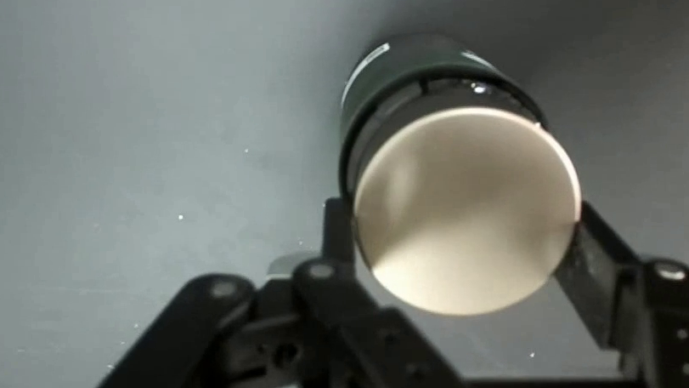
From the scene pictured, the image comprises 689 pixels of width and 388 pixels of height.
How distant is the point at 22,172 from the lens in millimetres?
273

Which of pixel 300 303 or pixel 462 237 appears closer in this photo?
pixel 300 303

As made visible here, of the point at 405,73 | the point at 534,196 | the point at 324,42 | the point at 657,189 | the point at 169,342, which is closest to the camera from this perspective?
the point at 169,342

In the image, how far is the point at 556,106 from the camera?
0.26 metres

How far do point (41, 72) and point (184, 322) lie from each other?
0.19 m

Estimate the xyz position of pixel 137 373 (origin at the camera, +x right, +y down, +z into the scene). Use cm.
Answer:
(-3.1, 2.7, 9.4)

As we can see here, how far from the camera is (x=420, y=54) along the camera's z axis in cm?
19.7

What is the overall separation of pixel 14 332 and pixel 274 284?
0.23 meters

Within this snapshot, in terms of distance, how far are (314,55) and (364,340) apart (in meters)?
0.18

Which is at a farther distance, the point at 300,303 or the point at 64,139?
the point at 64,139

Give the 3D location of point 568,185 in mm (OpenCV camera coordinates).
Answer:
(53, -2, 148)

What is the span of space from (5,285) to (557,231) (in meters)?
0.25

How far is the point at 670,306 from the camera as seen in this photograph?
10.8 cm

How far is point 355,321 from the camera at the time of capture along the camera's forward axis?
100mm

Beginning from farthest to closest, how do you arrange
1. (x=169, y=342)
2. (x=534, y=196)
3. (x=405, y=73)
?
(x=405, y=73), (x=534, y=196), (x=169, y=342)

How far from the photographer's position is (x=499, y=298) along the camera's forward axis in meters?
0.16

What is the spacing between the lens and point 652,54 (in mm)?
250

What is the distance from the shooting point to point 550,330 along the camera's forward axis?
297 millimetres

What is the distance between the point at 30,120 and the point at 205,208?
0.08 meters

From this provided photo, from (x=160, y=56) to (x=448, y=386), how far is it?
20.7cm

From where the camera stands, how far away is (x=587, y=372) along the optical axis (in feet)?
1.00

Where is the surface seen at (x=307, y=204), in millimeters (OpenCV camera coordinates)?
(-17, 5, 276)

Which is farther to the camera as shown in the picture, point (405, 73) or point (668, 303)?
point (405, 73)
